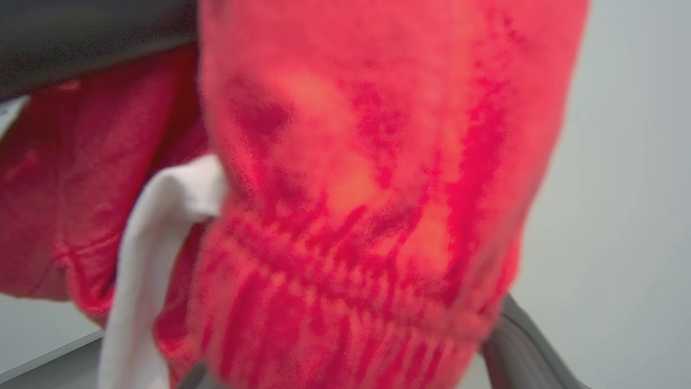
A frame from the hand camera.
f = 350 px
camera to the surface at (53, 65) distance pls 7.9 cm
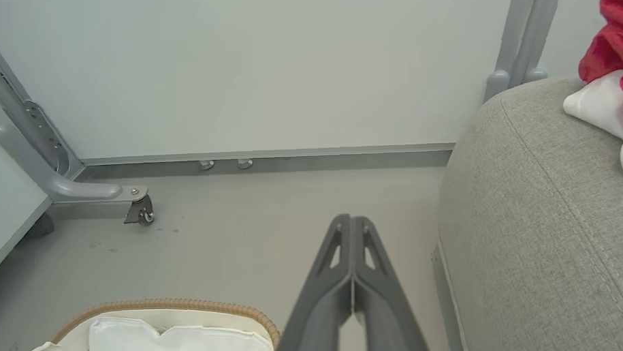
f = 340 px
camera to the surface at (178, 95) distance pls 71.5 cm
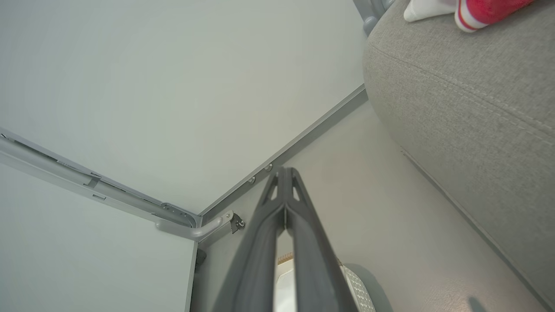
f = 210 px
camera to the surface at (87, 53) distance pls 49.9 cm
